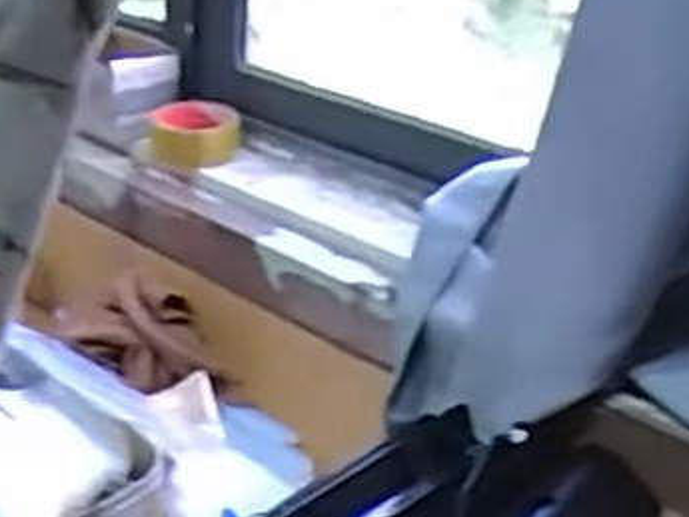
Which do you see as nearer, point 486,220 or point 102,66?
point 486,220

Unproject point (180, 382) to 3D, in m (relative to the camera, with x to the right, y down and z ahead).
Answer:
(-0.150, 0.113, 1.025)

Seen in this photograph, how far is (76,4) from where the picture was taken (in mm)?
350

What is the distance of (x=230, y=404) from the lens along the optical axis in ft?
3.426

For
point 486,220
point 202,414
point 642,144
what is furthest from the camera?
point 202,414

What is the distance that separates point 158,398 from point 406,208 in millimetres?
279

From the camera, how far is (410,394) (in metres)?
0.933

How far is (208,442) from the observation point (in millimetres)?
964

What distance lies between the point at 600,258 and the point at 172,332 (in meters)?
0.431

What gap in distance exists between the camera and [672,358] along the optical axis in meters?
0.831

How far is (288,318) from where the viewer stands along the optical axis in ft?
3.408

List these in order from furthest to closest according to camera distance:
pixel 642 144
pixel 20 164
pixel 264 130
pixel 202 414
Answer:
pixel 264 130, pixel 202 414, pixel 642 144, pixel 20 164

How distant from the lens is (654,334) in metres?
0.830

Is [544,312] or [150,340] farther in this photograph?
[150,340]

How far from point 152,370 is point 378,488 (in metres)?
0.326

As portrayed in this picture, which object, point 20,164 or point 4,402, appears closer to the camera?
point 20,164

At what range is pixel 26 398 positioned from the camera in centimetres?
95.2

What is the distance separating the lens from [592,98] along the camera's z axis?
77.2cm

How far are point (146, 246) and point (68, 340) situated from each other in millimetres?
139

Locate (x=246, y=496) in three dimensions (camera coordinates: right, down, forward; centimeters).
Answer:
(-7.8, 19.0, 89.8)

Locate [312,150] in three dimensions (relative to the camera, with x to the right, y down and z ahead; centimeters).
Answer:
(-3.2, -10.6, 111.8)

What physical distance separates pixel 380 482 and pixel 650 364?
0.686 ft

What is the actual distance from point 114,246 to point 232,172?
6.25 inches
